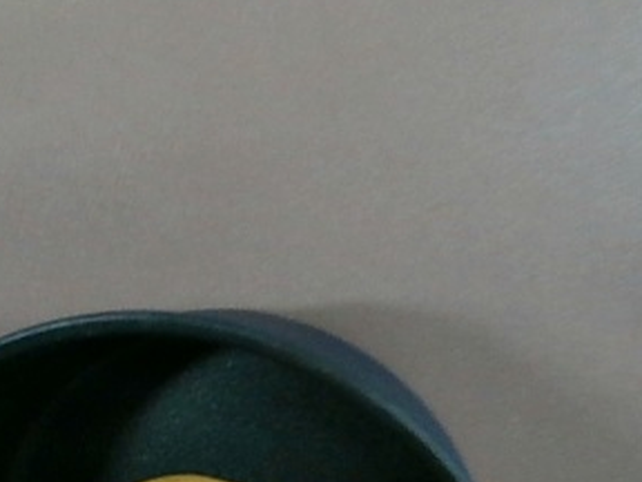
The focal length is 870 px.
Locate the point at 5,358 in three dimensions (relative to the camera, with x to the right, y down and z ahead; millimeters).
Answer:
(-67, 25, 179)

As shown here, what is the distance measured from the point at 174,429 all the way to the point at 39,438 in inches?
1.68

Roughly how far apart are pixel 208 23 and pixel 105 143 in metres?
0.047

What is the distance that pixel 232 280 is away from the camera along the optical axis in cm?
25.6

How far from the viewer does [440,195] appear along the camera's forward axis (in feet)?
0.823

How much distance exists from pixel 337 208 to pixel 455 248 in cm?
3.6

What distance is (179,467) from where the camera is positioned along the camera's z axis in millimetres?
259

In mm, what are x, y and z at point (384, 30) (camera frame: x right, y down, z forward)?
(18, -59, 253)

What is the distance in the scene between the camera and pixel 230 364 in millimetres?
255

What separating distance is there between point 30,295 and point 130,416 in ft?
0.159

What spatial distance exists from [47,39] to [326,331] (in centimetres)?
12.1

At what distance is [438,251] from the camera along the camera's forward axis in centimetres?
25.1

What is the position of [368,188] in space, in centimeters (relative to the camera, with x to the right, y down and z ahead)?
(1.4, -1.5, 25.3)

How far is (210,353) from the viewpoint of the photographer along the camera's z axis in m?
0.256

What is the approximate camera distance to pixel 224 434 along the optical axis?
0.842 ft

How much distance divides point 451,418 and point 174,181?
107 mm

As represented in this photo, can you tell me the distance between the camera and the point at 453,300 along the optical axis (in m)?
0.250

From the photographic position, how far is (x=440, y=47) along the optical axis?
252mm
